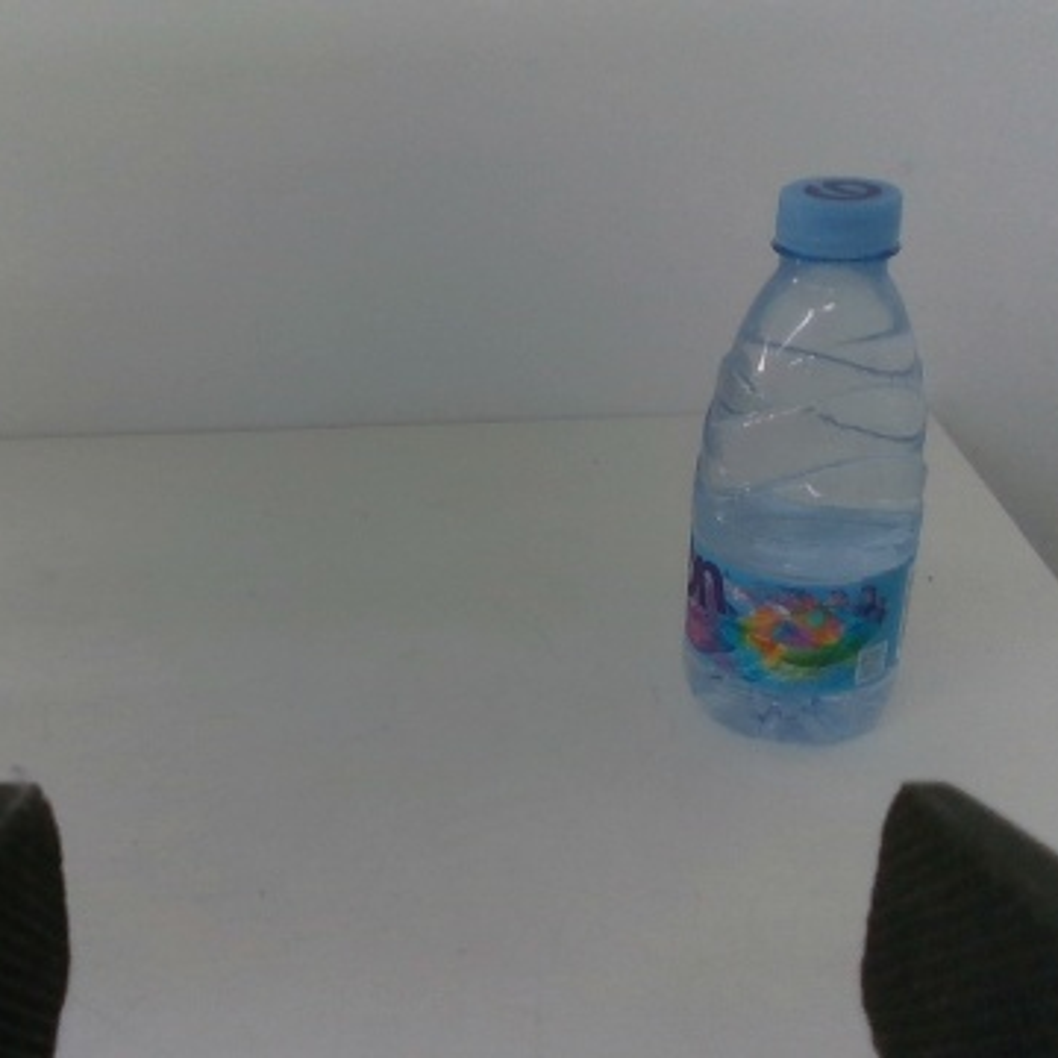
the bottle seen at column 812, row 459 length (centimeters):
16.4
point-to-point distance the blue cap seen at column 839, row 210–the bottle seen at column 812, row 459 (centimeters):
6.8
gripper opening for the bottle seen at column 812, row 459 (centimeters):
6.1
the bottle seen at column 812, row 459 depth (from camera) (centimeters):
36.2
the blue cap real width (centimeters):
3.0
